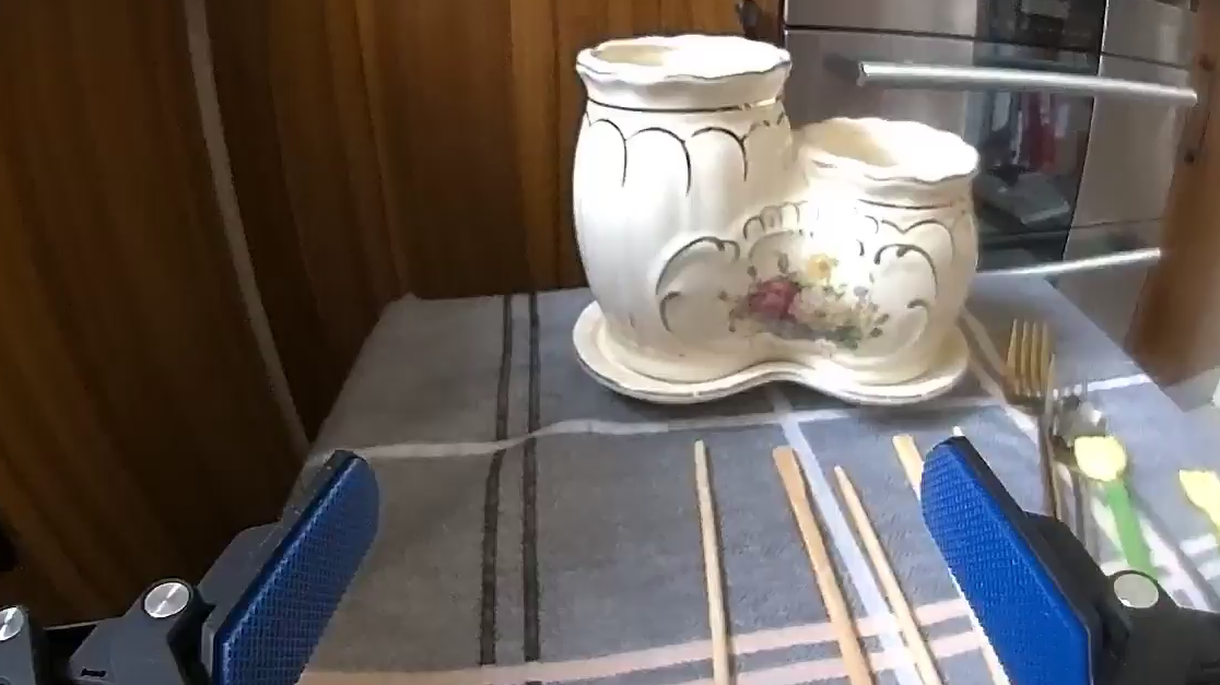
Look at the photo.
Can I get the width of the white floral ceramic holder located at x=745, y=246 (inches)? It measures about 6.4in.
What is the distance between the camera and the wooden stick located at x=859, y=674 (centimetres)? 17.6cm, roughly.
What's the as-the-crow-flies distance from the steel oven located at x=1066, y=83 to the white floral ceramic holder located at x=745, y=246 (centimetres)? It comes to 51.1cm.
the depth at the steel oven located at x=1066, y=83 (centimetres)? That's 55.6cm.
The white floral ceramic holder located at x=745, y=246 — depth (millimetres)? It's 251mm away.
